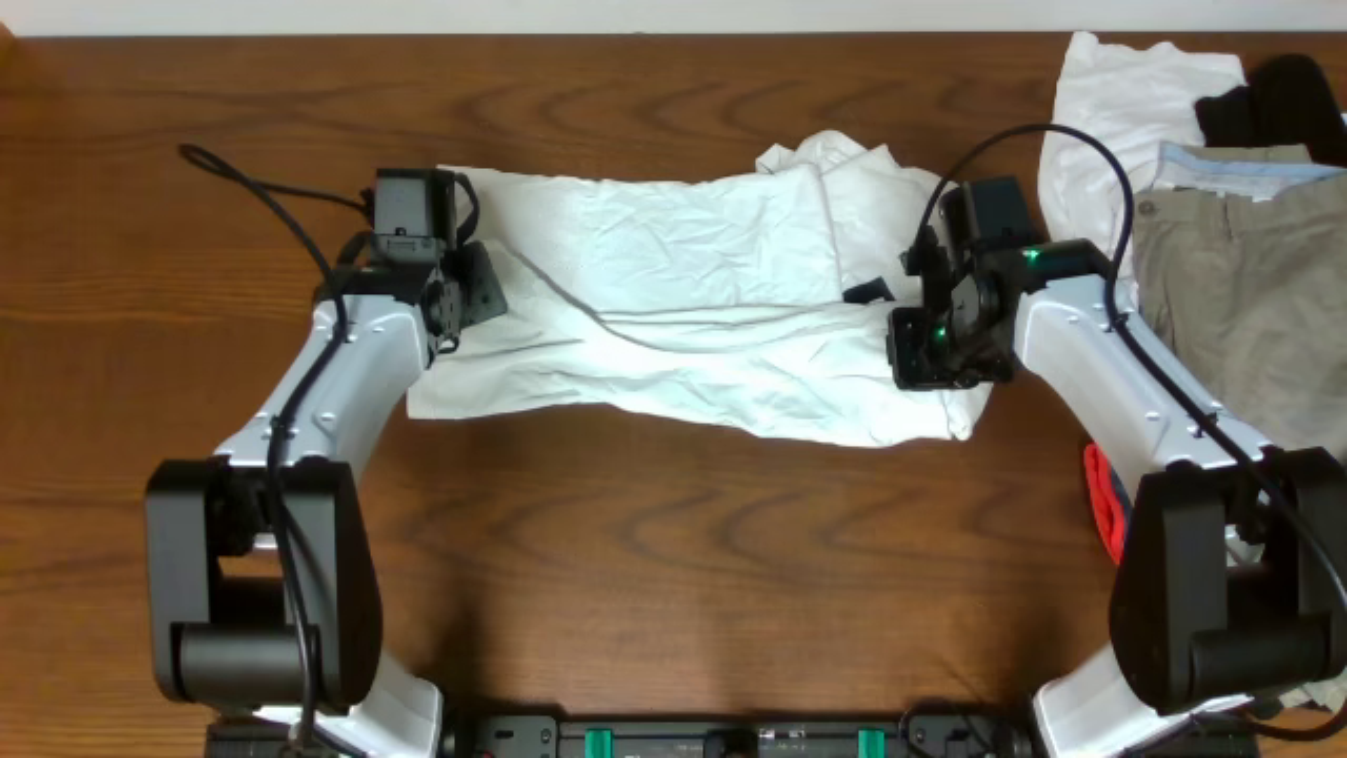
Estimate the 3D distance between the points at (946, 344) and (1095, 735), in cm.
29.9
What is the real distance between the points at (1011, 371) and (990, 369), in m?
0.019
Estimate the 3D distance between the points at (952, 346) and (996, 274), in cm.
12.6
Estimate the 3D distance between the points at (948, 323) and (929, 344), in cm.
3.8
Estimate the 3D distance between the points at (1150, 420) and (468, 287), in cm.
53.8
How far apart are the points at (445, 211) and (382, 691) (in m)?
0.339
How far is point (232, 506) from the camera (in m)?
0.481
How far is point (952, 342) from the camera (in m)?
0.750
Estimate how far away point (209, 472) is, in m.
0.460
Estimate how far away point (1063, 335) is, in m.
0.571
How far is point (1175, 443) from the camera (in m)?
0.478
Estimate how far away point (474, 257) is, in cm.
81.4
